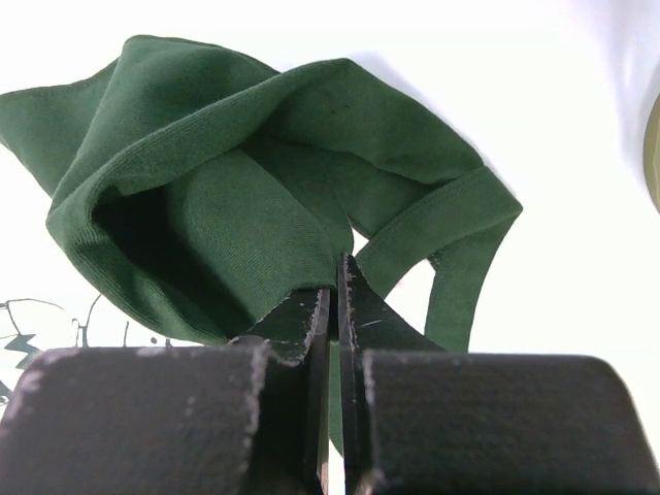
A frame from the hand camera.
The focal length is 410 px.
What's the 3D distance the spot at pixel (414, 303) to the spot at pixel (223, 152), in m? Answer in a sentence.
The vector from the spot at pixel (414, 303) to the spot at pixel (223, 152) has a length of 0.124 m.
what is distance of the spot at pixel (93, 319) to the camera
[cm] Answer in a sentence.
In this image, the depth of the spot at pixel (93, 319) is roughly 25.4 cm.
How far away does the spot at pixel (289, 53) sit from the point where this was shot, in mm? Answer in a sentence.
The range from the camera to the spot at pixel (289, 53) is 212 mm.
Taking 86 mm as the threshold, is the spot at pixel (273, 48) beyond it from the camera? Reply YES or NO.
YES
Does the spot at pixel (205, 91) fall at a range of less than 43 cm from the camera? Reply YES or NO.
YES
